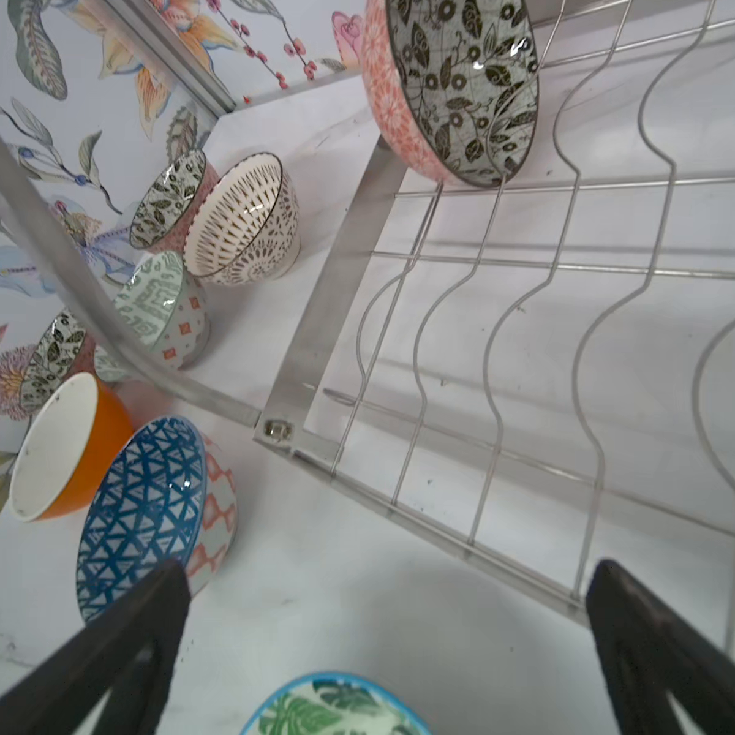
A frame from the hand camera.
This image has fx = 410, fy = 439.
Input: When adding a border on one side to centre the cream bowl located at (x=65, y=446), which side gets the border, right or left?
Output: left
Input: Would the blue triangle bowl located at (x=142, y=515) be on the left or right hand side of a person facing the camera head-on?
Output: right
